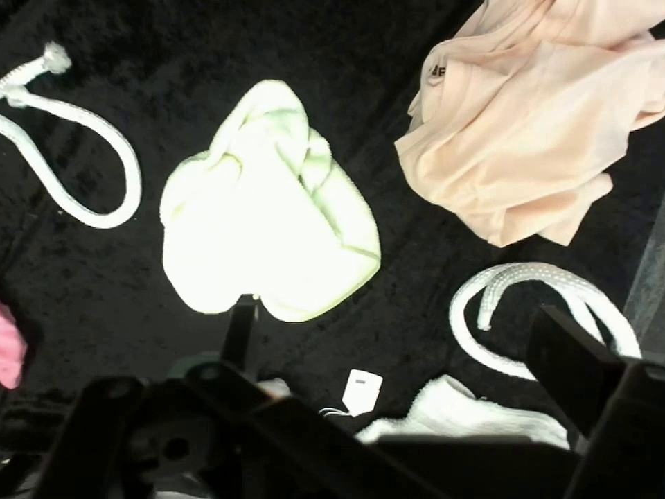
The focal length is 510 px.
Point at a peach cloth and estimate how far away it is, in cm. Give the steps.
Location: (539, 132)
Edges: (461, 27), (625, 151)
Span in the image = √((625 − 461)² + (151 − 27)²) = 206 px
Real span ≈ 15.4 cm
Distance = focal length × real span / span in the image = 510 × 15.4 / 206 = 38.1 cm
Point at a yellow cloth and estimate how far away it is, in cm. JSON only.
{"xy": [269, 215], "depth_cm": 42.0}
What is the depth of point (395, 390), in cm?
52.2
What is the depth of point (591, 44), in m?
0.352
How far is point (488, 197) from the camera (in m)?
0.377
